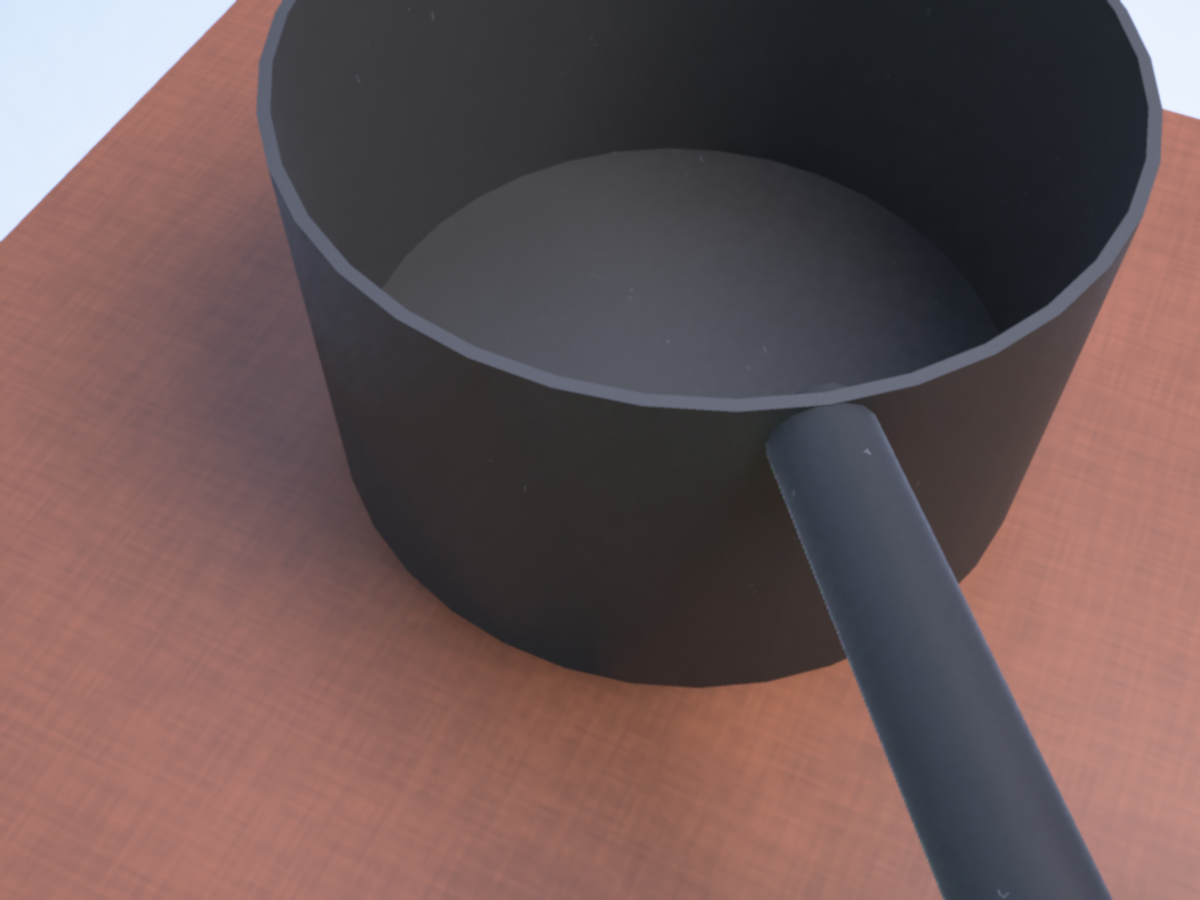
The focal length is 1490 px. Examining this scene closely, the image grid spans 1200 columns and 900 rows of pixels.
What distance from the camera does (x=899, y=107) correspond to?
433mm

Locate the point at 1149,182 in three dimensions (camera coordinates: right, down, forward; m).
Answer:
(0.115, -0.056, 0.310)

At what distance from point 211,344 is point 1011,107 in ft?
0.77

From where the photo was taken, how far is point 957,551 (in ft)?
1.18

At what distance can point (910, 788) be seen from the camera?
22.3 cm

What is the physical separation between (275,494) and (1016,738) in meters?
0.24

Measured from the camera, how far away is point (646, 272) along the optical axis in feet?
1.46

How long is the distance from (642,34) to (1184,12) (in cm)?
157.7

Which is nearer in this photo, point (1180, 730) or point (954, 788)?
point (954, 788)

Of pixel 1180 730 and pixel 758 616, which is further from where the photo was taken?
pixel 1180 730

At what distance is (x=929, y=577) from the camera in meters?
0.24

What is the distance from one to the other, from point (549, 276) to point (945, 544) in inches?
6.09

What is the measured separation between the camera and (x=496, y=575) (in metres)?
0.35

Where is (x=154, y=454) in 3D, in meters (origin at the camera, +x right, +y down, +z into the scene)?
(-0.123, 0.001, 0.409)

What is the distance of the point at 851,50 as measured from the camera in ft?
1.41

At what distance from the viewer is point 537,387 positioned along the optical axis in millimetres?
278

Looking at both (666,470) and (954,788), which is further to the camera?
(666,470)
